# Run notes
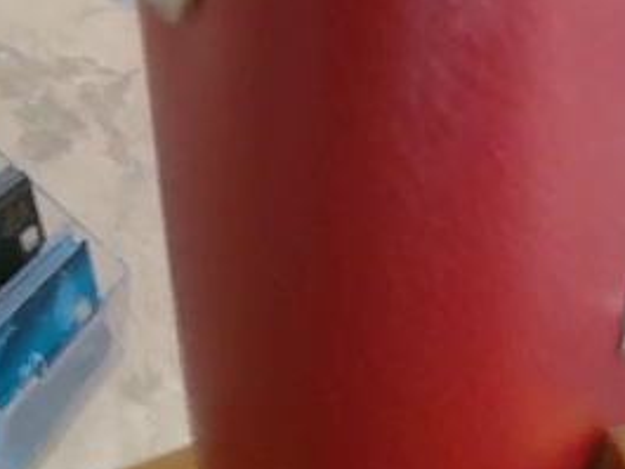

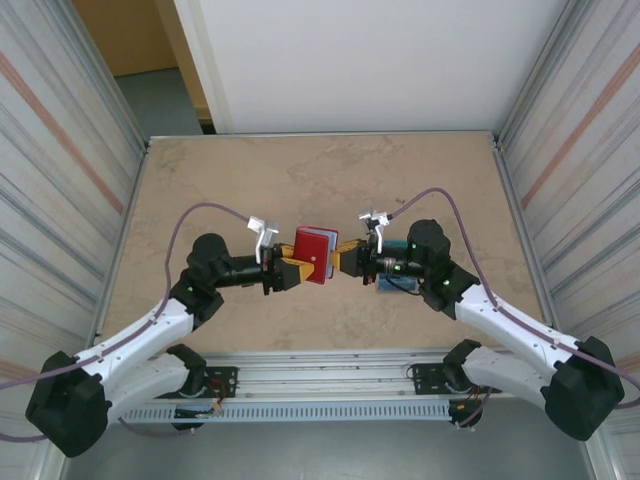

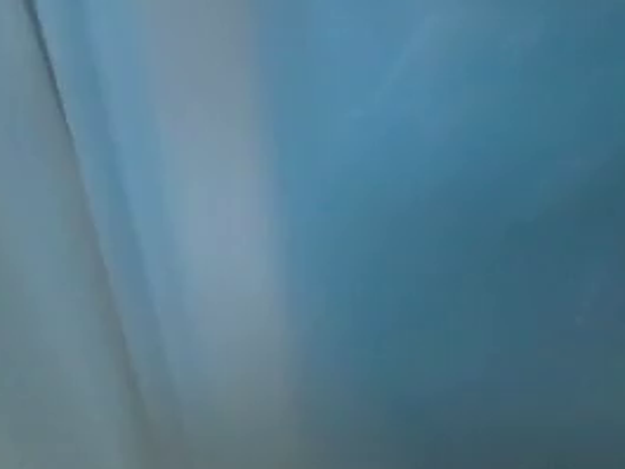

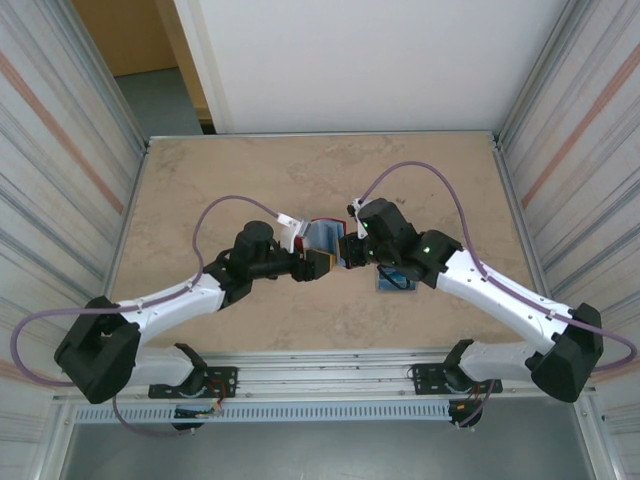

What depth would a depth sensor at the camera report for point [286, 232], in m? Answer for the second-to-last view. 0.087 m, roughly.
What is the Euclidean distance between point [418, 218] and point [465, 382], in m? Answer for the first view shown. About 0.013 m apart.
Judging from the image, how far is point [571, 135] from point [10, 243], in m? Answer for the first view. Looks like 0.359 m.
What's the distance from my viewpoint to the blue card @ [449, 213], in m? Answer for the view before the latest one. Depth: 0.079 m.
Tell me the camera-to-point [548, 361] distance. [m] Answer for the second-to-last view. Estimated at 0.085 m.
